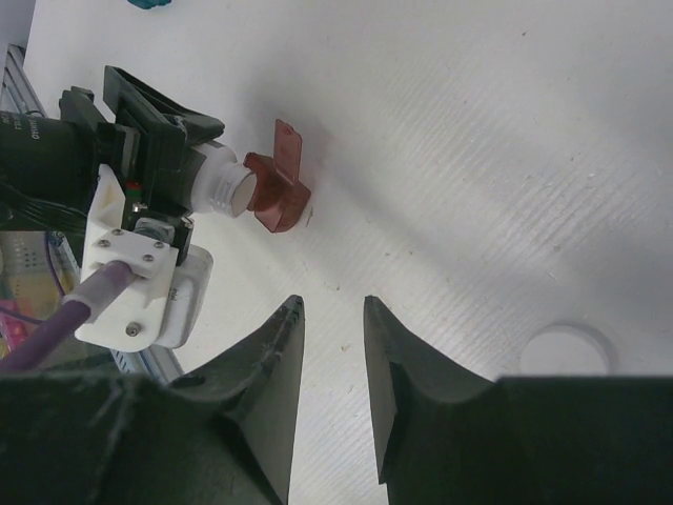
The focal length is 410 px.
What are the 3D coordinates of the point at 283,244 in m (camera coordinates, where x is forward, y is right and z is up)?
(0.323, -0.043, 0.009)

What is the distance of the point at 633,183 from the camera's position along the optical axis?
0.609 feet

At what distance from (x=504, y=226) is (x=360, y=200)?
9.6cm

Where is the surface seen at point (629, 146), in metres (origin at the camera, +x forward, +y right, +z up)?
(0.186, 0.134, 0.050)

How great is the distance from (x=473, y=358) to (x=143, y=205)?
19.5 cm

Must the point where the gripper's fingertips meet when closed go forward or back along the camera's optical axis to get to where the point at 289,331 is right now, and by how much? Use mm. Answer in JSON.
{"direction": "back", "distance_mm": 43}

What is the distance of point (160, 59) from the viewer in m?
0.413

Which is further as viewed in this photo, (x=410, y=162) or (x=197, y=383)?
(x=410, y=162)

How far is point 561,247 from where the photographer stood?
20.5 centimetres

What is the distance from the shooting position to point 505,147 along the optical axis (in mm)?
219

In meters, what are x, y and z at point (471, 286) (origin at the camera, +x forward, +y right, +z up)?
(0.235, 0.077, -0.018)

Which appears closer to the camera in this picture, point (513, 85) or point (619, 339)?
point (619, 339)

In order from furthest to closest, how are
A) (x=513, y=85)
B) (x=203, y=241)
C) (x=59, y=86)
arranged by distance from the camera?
(x=59, y=86) > (x=203, y=241) > (x=513, y=85)

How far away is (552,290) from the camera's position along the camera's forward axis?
20.9 centimetres

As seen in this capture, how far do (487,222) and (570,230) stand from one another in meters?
0.041

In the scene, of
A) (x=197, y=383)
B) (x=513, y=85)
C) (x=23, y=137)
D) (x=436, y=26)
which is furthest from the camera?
(x=436, y=26)

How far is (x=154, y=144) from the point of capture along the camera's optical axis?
0.608 ft

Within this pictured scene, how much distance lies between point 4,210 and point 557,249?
26.3 cm

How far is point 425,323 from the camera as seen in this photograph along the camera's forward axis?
0.254m

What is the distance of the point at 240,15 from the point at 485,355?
32.3cm

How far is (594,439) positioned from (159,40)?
49.0 cm

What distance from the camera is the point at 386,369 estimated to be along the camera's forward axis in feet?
0.276

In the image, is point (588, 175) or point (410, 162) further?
point (410, 162)

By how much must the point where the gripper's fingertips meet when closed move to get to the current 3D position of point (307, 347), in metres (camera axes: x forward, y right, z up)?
(0.166, -0.022, -0.053)

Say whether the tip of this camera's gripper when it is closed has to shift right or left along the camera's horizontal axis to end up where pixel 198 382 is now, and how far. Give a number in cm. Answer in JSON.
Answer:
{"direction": "left", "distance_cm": 2.3}

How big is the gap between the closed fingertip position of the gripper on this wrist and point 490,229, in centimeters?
11.9

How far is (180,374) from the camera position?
43.1cm
